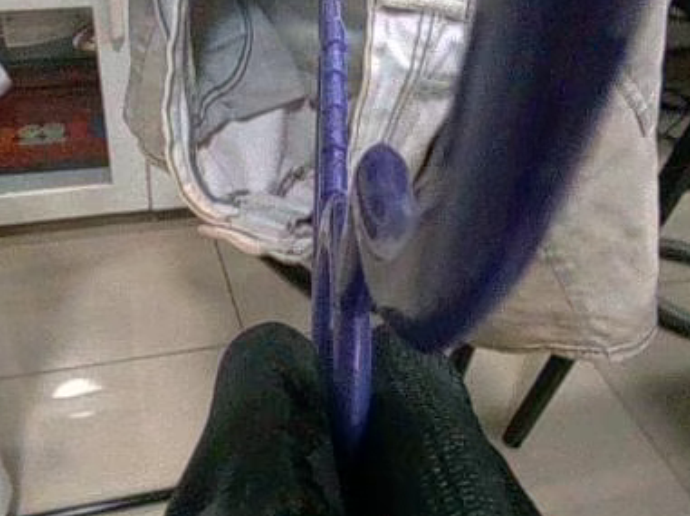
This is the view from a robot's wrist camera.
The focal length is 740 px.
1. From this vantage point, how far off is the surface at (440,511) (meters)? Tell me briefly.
Looking through the camera, the surface at (440,511) is about 0.06 m away.
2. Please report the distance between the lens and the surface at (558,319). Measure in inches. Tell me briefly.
The z-distance from the camera to the surface at (558,319) is 23 in.
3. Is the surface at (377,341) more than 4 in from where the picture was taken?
No
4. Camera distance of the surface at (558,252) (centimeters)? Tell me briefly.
Seen from the camera, the surface at (558,252) lies at a depth of 53 cm.
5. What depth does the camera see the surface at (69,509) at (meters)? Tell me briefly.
The surface at (69,509) lies at roughly 0.87 m from the camera.
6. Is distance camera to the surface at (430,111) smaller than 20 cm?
No
